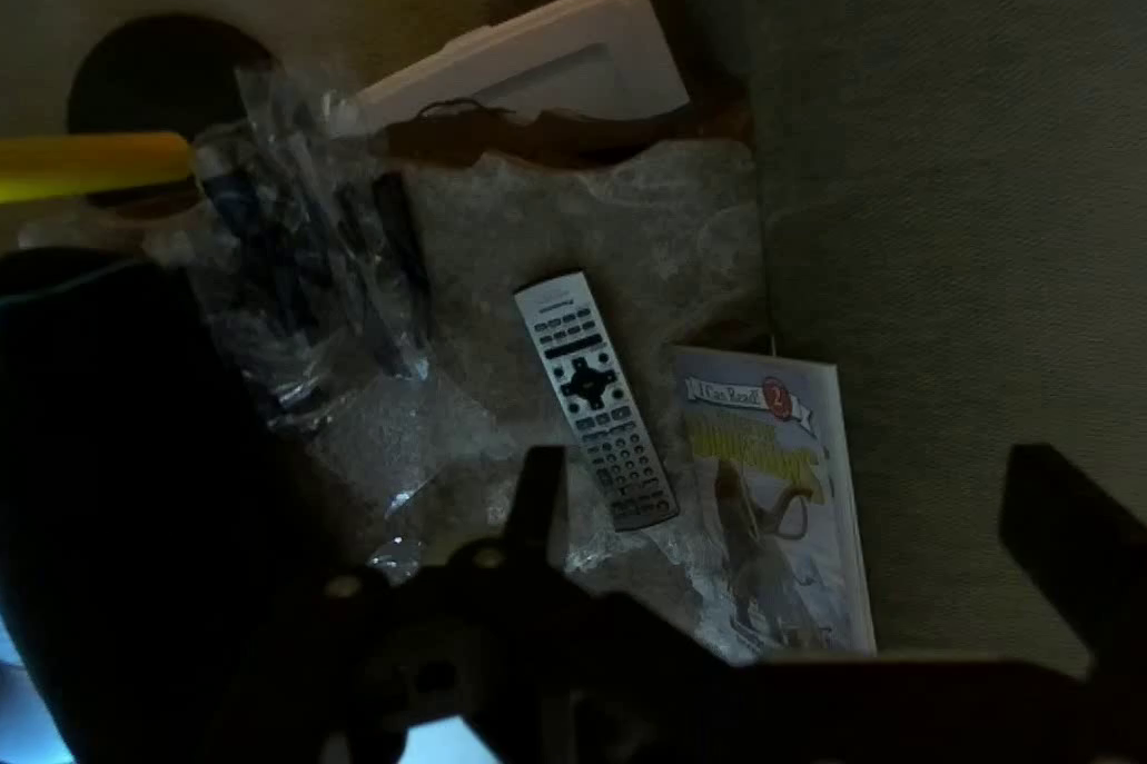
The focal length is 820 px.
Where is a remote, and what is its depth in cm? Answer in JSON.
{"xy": [560, 311], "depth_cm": 52.7}
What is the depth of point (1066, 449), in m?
0.40
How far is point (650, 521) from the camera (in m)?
0.58
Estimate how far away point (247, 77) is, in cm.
48.2
